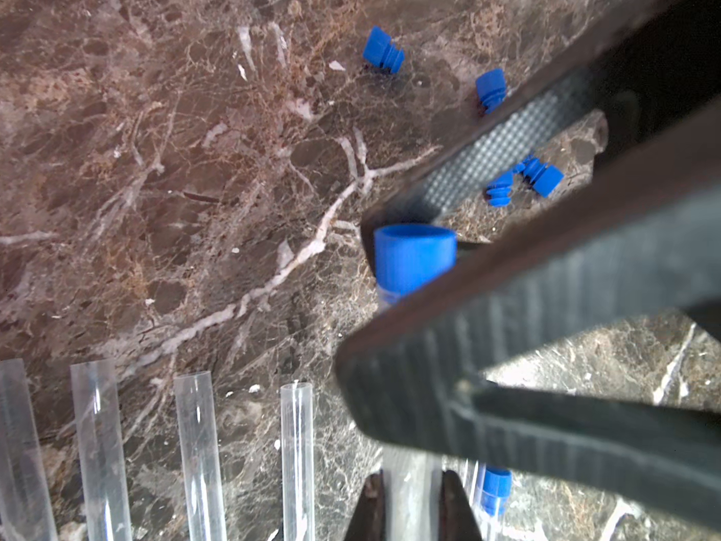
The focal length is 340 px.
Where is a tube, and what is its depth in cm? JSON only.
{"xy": [94, 375], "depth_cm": 15.6}
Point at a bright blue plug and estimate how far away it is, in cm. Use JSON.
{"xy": [380, 53], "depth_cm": 18.5}
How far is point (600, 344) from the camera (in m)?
0.209
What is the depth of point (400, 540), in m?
0.070
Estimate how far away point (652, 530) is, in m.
0.209
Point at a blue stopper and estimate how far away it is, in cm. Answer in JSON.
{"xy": [496, 482], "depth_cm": 17.9}
